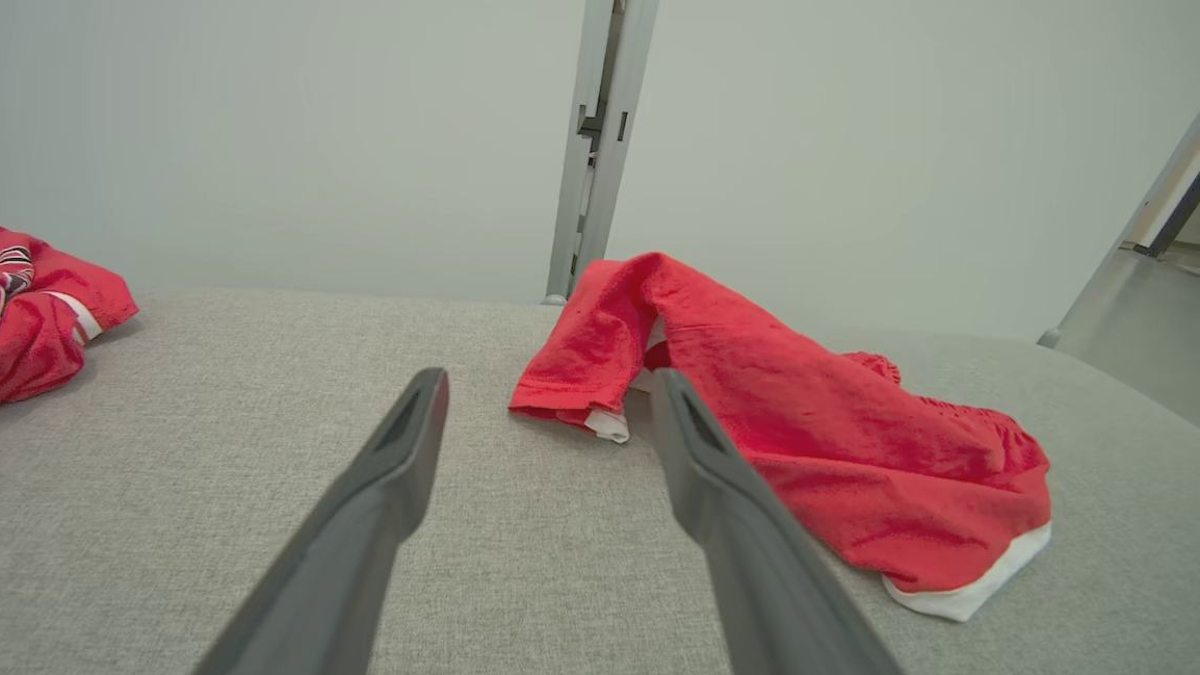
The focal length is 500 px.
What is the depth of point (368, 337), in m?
0.353
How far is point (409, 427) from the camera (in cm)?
8.6
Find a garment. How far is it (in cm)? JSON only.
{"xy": [906, 474], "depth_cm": 22.9}
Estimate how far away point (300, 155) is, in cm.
60.5
